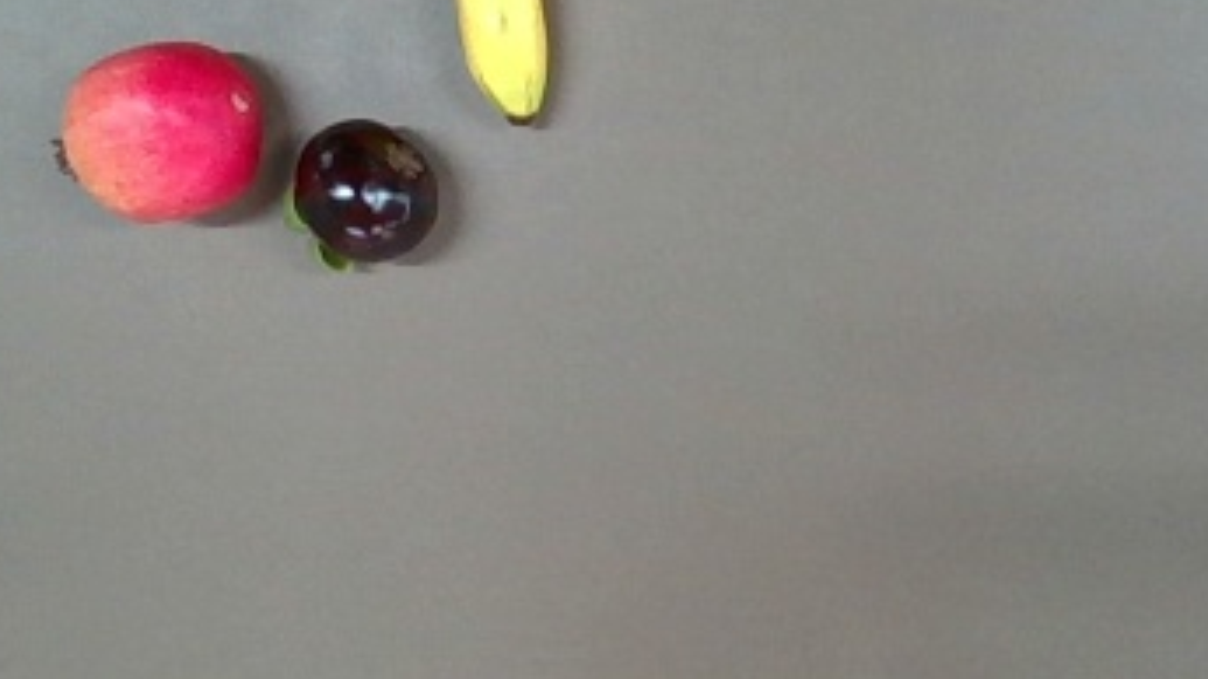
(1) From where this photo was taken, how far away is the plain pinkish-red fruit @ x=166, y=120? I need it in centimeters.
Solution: Maybe 54.6 centimeters.
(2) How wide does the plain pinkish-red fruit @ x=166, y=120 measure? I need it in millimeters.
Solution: That'd be about 79 millimeters.
